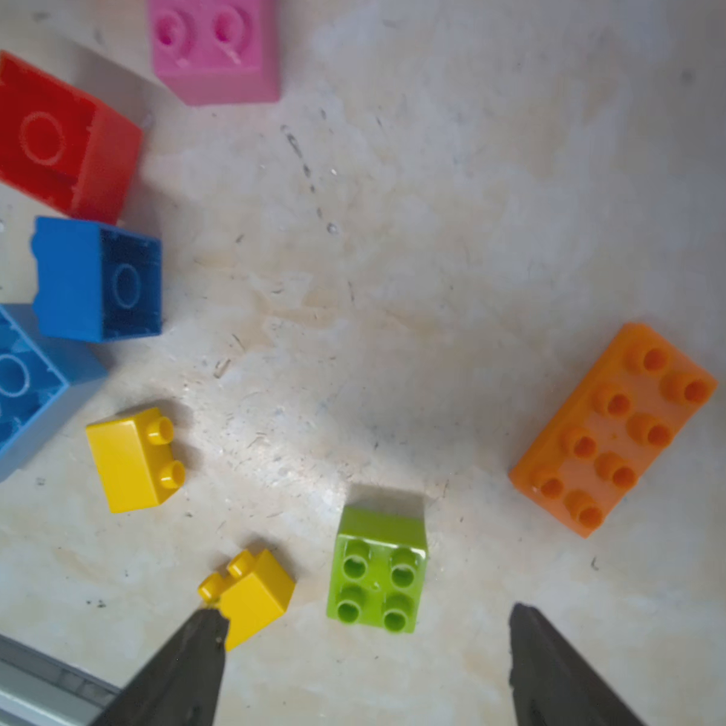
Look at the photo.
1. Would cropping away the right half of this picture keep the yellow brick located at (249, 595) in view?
yes
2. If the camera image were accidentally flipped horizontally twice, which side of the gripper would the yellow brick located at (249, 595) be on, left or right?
left
